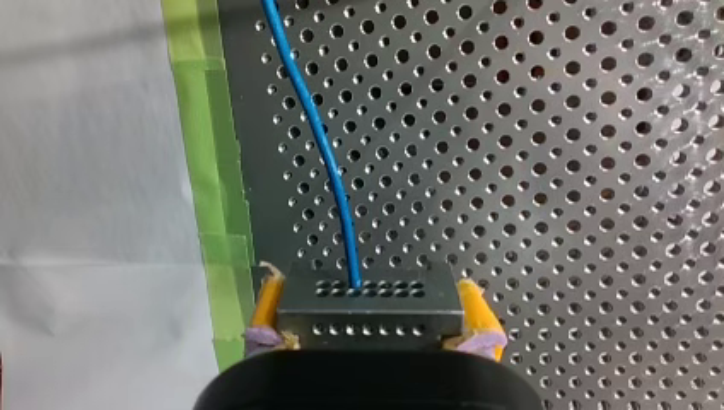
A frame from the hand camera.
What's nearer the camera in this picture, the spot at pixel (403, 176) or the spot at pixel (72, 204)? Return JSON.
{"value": "spot at pixel (403, 176)"}

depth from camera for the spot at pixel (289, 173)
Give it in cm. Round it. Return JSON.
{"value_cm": 37}

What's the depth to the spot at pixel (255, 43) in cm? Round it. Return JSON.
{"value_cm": 34}

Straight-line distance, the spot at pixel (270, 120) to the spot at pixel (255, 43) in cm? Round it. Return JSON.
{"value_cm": 5}

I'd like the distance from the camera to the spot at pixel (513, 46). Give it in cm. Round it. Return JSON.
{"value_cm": 31}

